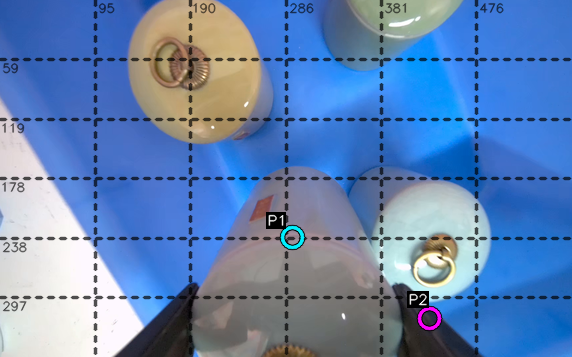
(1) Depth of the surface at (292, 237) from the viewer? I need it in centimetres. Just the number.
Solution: 8.1
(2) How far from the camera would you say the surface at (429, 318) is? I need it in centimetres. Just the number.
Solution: 7.2
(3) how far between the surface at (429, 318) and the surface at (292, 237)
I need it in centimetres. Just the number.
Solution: 5.1
